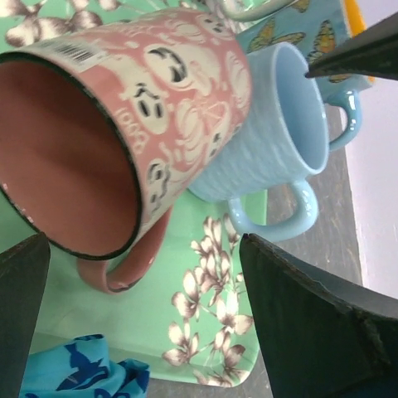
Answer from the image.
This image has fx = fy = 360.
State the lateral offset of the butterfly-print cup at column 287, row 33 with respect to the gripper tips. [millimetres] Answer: 109 millimetres to the right.
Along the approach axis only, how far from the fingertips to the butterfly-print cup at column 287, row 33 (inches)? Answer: 7.5 inches.
